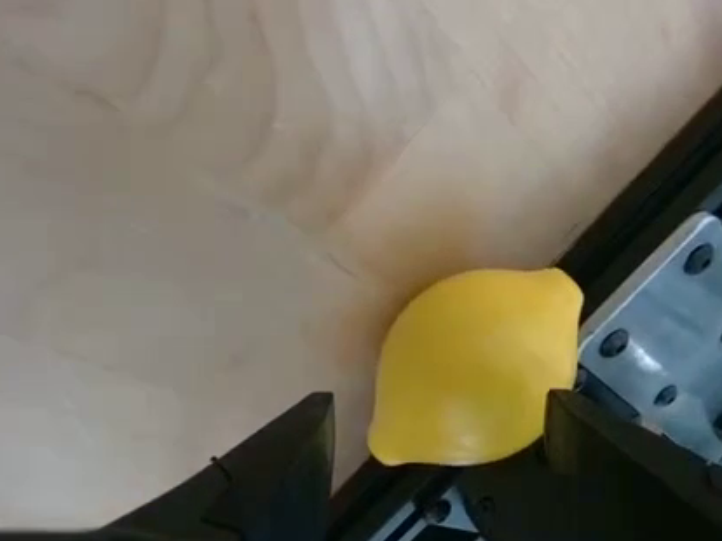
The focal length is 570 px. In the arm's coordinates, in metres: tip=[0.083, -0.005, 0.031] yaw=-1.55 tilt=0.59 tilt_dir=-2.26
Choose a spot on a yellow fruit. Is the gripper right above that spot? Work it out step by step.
Yellow fruit: pixel (476, 358)
Spot straight below the gripper: (350, 291)
Gap right in the image ~ 0.017 m
Gap up in the image ~ -0.004 m
Image right, in the arm's axes = (cos(yaw), sin(yaw)) = (cos(-1.55), sin(-1.55)) = (0.021, -1.000)
Image up, in the arm's axes = (-sin(yaw), cos(yaw)) = (1.000, 0.021)
Move = gap right * image right + gap up * image up = 0.017 * (0.021, -1.000) + (-0.004) * (1.000, 0.021) = (-0.004, -0.017) m
New position = tip + move = (0.083, -0.005) + (-0.004, -0.017) = (0.079, -0.022) m
Distance to move = sqrt((-0.004)**2 + (-0.017)**2) = 0.017 m
Lined up (within 0.02 m)? 0.017 < 0.02, so yes
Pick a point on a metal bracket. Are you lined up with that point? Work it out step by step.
Metal bracket: pixel (674, 348)
Spot straight below the gripper: (350, 291)
Gap right in the image ~ 0.093 m
Gap up in the image ~ -0.035 m
Image right, in the arm's axes = (cos(yaw), sin(yaw)) = (cos(-1.55), sin(-1.55)) = (0.021, -1.000)
Image up, in the arm's axes = (-sin(yaw), cos(yaw)) = (1.000, 0.021)
Move = gap right * image right + gap up * image up = 0.093 * (0.021, -1.000) + (-0.035) * (1.000, 0.021) = (-0.033, -0.094) m
New position = tip + move = (0.083, -0.005) + (-0.033, -0.094) = (0.050, -0.099) m
Distance to move = sqrt((-0.033)**2 + (-0.094)**2) = 0.100 m
Lined up (within 0.02 m)? 0.100 >= 0.02, so no
